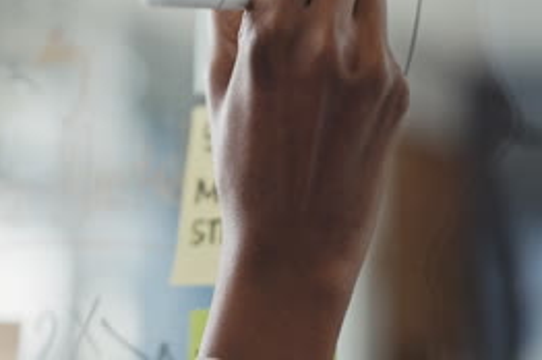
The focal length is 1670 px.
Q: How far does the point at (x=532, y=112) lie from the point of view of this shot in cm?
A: 62.9 cm
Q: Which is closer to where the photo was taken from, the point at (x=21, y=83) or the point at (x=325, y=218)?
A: the point at (x=325, y=218)
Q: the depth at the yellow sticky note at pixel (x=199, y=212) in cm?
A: 73.6 cm
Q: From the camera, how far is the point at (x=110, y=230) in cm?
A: 77.6 cm
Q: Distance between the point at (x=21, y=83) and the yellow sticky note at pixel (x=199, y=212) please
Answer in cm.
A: 13.9 cm
